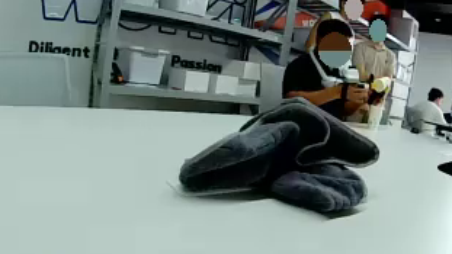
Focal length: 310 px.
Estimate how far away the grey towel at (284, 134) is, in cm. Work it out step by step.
Physical span: about 15.0 cm
Endpoints: (274, 195), (290, 101)
Span in pixels = sqrt((290 - 274)^2 + (195 - 101)^2) = 95 px
Distance = focal length * physical span / span in pixels = 310 * 15.0 / 95 = 48.9 cm
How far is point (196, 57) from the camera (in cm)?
322.5
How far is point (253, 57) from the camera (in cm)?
371.1
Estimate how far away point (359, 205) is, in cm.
46.1
